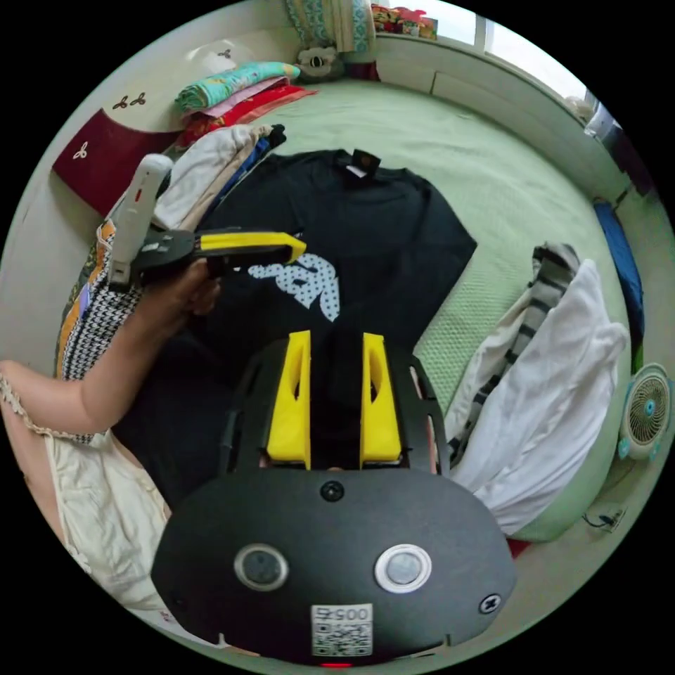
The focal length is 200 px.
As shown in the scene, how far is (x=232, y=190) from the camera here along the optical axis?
0.35m

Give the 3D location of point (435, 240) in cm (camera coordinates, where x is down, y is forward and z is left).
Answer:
(-16.9, 28.2, -16.0)

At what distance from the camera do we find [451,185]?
0.32 meters

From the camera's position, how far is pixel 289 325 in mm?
284

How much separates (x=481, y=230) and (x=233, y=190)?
0.56m

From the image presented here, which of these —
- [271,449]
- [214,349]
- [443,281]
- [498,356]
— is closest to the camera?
[271,449]

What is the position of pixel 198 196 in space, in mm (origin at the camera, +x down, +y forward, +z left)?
(-351, 323, 341)

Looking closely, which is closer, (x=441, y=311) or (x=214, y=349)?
(x=441, y=311)

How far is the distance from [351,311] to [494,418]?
0.23m

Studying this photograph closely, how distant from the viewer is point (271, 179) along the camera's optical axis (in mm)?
351

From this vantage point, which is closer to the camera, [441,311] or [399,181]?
[441,311]

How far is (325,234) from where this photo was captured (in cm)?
31.5

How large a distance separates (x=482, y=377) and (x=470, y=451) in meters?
0.10

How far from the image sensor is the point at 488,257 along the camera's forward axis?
0.27 meters

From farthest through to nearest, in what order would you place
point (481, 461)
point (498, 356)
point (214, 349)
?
point (214, 349) → point (498, 356) → point (481, 461)

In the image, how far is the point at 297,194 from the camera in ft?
1.11

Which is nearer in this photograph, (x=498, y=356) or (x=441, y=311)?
(x=498, y=356)

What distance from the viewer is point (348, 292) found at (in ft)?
0.95

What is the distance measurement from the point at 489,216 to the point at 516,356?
0.32m

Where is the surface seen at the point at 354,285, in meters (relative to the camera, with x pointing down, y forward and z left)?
(-0.085, 0.290, -0.021)

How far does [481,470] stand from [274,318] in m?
0.35

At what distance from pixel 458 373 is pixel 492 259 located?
0.22 meters

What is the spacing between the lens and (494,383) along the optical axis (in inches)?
8.07
